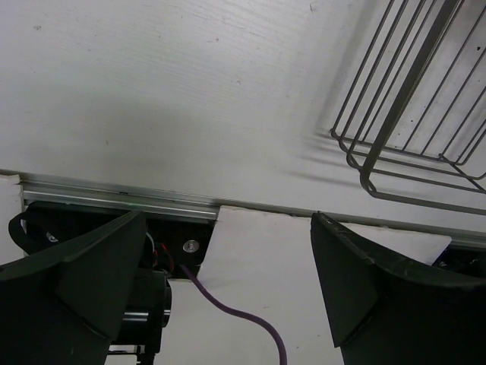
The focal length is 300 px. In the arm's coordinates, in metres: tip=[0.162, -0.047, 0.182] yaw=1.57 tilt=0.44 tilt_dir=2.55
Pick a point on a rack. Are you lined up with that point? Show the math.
Rack: at (411, 122)
Going straight down, the gripper lands at: (188, 117)
Error right in the image ≈ 0.265 m
Error up in the image ≈ -0.023 m
Image right, in the arm's axes = (cos(yaw), sin(yaw)) = (cos(1.57), sin(1.57)) = (0.001, 1.000)
Image up, in the arm's axes = (-sin(yaw), cos(yaw)) = (-1.000, 0.001)
Move = error right × image right + error up × image up = 0.265 × (0.001, 1.000) + (-0.023) × (-1.000, 0.001) = (0.023, 0.265) m
Target = tip + move = (0.162, -0.047) + (0.023, 0.265) = (0.185, 0.218) m
Distance to move = √(0.023² + 0.265²) = 0.266 m
Lined up (within 0.02 m)? 0.266 ≥ 0.02, so no
